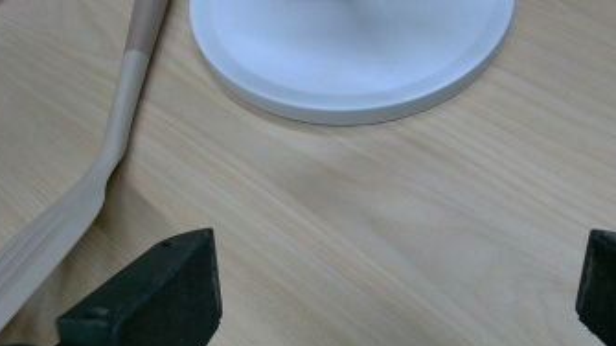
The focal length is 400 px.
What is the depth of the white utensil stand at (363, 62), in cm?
23.2
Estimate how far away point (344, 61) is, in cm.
23.2
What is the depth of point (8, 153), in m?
0.227
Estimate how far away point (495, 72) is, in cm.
23.6
